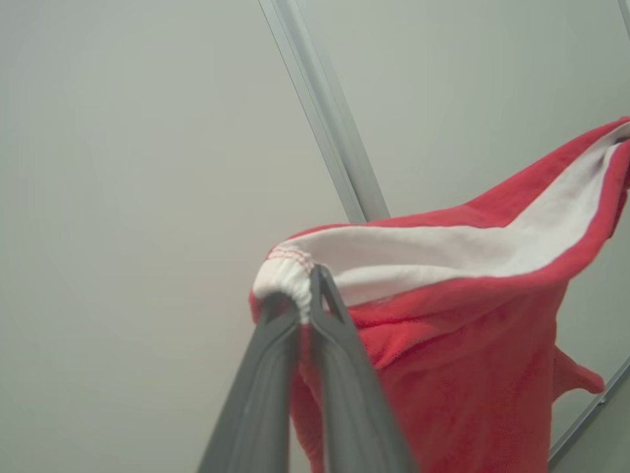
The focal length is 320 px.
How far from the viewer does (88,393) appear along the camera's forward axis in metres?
0.286

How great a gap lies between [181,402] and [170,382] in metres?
0.025

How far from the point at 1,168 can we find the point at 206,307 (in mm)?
225

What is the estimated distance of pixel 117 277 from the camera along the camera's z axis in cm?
31.0

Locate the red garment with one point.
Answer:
[453,368]

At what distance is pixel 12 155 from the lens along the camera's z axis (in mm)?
280

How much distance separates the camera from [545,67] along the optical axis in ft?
2.178

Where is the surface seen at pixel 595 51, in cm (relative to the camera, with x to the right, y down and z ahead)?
(66.0, -43.7, 75.1)

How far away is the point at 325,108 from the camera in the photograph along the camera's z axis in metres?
0.441

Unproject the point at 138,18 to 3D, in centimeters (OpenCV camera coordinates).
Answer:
(-18.7, -23.1, 34.0)

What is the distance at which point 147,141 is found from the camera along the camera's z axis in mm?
336

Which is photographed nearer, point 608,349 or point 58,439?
point 58,439

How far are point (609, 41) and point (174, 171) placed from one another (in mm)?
1075

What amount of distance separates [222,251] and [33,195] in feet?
0.589

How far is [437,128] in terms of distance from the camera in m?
0.527

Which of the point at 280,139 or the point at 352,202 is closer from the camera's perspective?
the point at 280,139

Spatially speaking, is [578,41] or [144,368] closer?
[144,368]

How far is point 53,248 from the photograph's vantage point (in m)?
0.288
